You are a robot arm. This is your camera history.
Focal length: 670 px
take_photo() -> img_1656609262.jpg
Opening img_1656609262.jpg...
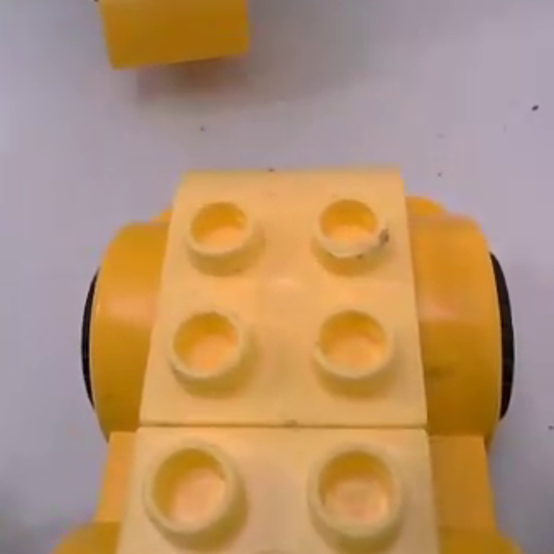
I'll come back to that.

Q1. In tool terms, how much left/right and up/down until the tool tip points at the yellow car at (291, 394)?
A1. right 2 mm and up 25 mm

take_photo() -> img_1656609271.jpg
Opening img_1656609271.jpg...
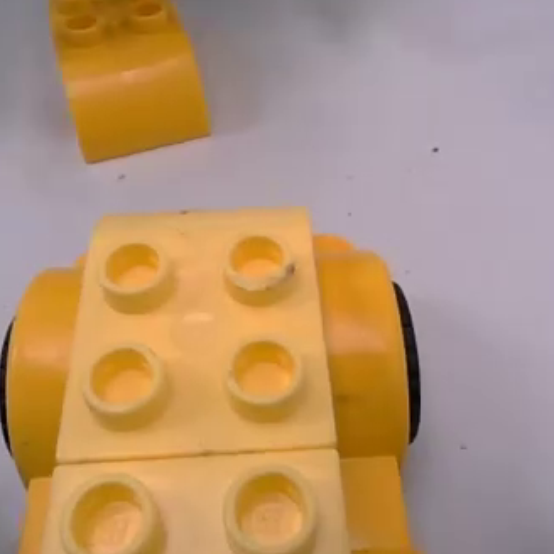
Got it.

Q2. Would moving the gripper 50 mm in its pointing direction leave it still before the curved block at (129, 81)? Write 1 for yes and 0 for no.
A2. 1

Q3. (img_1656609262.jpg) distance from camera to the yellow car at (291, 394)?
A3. 74 mm

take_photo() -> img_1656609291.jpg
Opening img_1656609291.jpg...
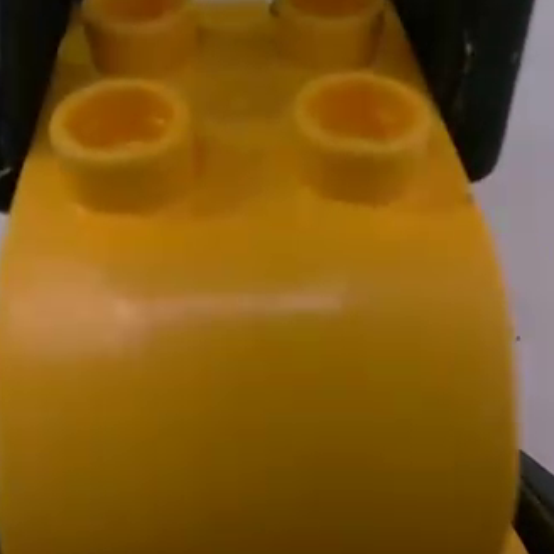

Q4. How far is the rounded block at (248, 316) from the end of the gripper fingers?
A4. 59 mm

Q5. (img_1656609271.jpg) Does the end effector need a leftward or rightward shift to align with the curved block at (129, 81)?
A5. left

